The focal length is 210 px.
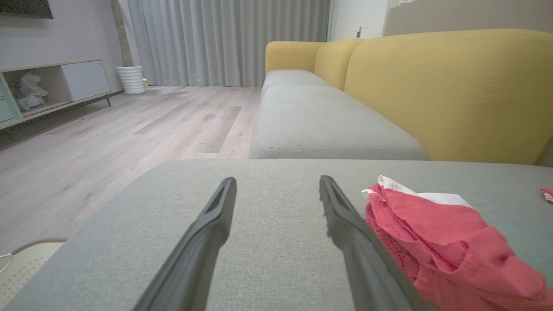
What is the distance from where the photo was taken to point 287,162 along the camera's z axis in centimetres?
47.7

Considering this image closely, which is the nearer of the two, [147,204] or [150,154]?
[147,204]

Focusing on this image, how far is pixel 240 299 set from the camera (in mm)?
208

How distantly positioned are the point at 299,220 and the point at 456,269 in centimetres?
17.8

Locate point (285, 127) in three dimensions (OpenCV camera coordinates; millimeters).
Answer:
(30, -128, 718)

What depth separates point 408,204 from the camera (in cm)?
23.9

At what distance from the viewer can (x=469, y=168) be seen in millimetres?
450

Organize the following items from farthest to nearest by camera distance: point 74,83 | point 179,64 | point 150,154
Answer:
point 179,64 > point 74,83 > point 150,154

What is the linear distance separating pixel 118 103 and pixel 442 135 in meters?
3.10

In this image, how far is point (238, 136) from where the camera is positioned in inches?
63.34

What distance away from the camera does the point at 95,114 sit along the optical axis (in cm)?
209.5

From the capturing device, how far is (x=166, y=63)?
349.4 centimetres

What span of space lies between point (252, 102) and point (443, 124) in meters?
2.23

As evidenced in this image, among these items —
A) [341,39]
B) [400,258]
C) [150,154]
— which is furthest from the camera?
[341,39]

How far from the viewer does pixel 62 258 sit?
256 millimetres

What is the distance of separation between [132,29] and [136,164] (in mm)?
3270

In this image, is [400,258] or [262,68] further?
[262,68]

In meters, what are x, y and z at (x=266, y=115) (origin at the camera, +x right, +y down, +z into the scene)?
(-0.040, -0.203, 0.880)

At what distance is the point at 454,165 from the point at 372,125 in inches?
12.43

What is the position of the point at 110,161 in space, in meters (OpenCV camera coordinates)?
(-0.990, -0.017, 1.228)

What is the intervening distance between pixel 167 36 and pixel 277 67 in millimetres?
2021

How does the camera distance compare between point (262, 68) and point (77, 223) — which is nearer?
point (77, 223)

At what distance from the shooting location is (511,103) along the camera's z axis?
51.4 centimetres
